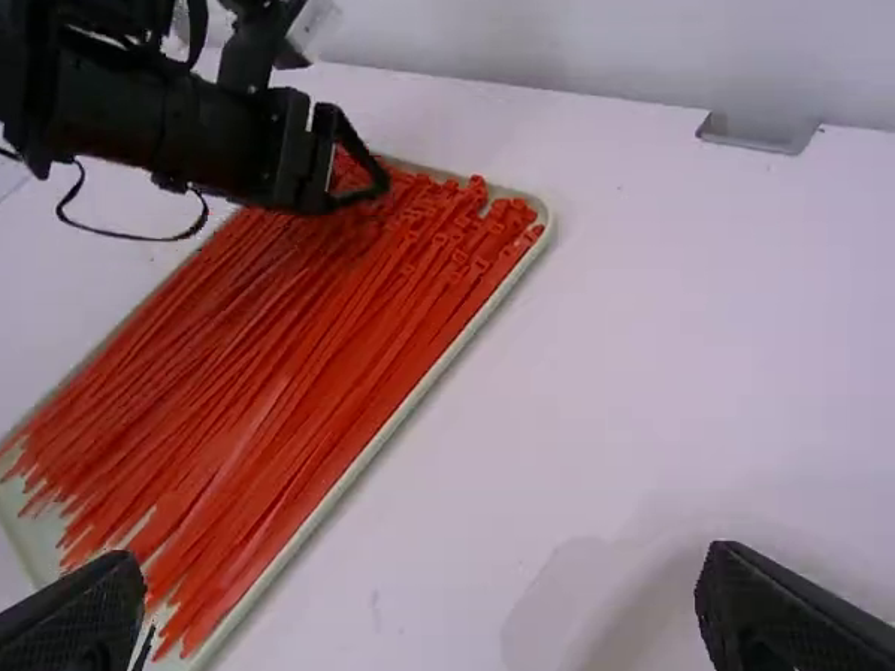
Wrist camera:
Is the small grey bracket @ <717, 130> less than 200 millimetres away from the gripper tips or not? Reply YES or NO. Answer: NO
